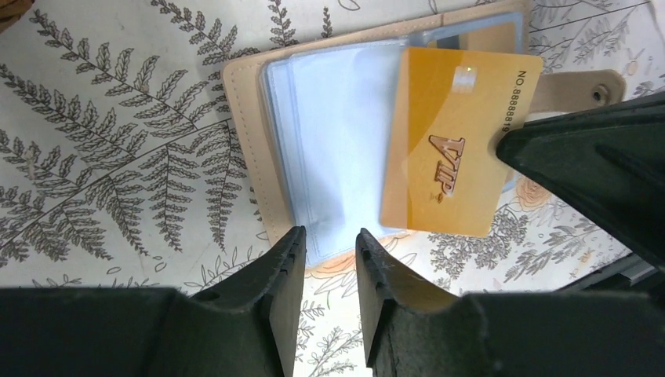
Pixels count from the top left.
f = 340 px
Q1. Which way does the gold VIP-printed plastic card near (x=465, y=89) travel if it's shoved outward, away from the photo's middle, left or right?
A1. Right.

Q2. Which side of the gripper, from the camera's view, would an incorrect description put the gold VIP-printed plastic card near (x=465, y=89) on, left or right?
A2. Left.

